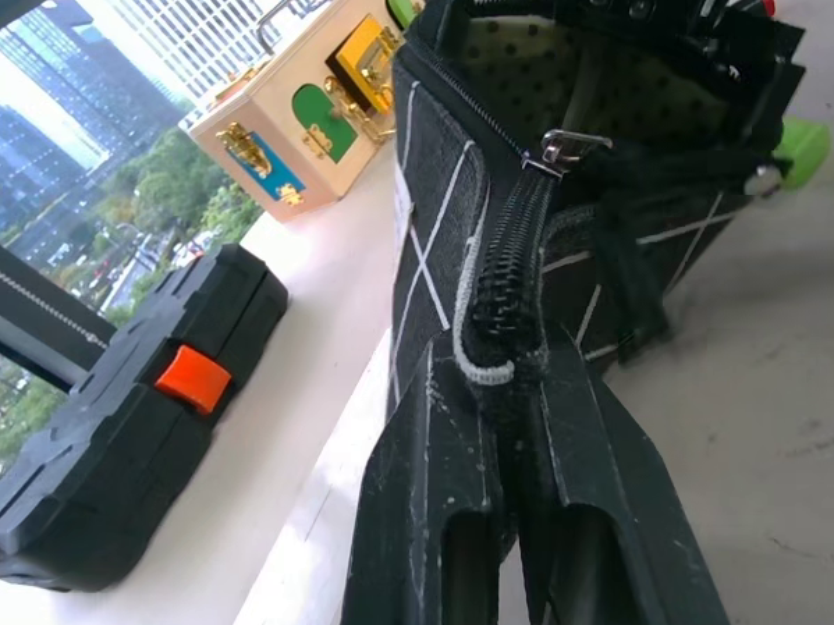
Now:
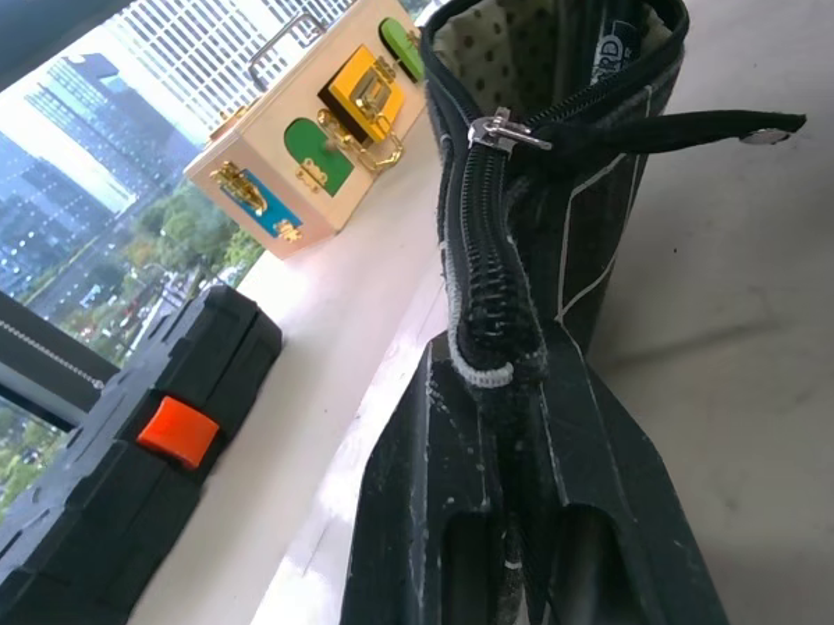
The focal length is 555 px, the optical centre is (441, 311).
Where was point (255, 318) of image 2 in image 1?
[264, 276]
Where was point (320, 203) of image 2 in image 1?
[324, 169]
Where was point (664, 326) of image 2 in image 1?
[672, 289]
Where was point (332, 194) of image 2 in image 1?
[336, 160]
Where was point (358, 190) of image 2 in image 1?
[361, 158]
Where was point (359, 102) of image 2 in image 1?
[365, 72]
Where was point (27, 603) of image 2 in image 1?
[59, 529]
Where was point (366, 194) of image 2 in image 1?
[369, 163]
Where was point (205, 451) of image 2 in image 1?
[218, 398]
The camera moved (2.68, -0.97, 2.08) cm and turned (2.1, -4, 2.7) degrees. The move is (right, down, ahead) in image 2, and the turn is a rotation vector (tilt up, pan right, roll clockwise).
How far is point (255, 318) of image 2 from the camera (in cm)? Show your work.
Match in image 1: (264, 276)
Lens distortion: small
Corrected for the turn = (264, 276) rotated by (-2.1, 4, -2.7) degrees = (305, 304)
Parallax in x = 305 - 255 = 50 px
Pixels from centre = 305 - 441 = -136 px
Depth = (focal length × move right - pixels from centre × move ahead) / parallax = (555 × 2.68 - (-136) × 2.08) / 50 = (1487.4 - (-282.88)) / 50 = 1770.28 / 50 = 35.4 cm
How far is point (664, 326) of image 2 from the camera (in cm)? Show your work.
Match in image 1: (672, 289)
Lens distortion: small
Corrected for the turn = (672, 289) rotated by (-2.1, 4, -2.7) degrees = (718, 297)
Parallax in x = 718 - 664 = 54 px
Pixels from centre = 718 - 441 = 277 px
Depth = (focal length × move right - pixels from centre × move ahead) / parallax = (555 × 2.68 - 277 × 2.08) / 54 = (1487.4 - 576.16) / 54 = 911.24 / 54 = 16.9 cm
